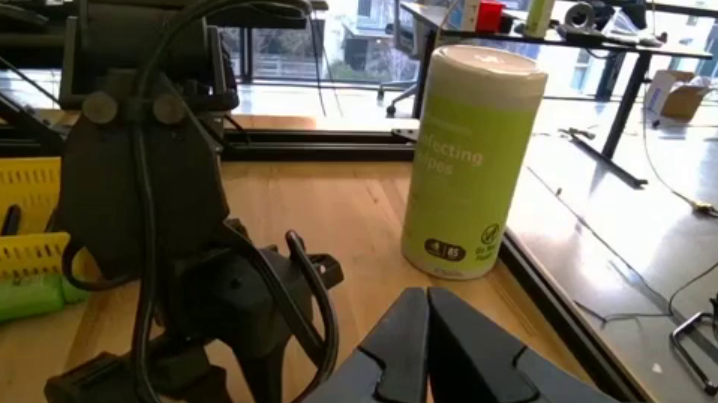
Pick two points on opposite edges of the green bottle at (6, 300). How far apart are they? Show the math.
Physical size ≈ 3.0 cm
Edge pixels: (3, 282), (11, 319)
Size in the image = √((11 - 3)² + (319 - 282)²) = 38 px
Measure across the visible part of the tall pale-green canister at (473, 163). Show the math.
Physical size ≈ 9.4 cm
Edge pixels: (417, 152), (517, 172)
Size in the image = √((517 - 417)² + (172 - 152)²) = 102 px
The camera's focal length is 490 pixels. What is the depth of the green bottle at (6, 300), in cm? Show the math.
Depth = focal length · physical size / size in the image = 490 · 3.0 / 38 = 38.7 cm
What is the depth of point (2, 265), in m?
0.392
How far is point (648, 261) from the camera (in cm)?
220.1
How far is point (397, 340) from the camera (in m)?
0.076
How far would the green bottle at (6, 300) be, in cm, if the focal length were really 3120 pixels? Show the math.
Depth = focal length · physical size / size in the image = 3120 · 3.0 / 38 = 246.3 cm
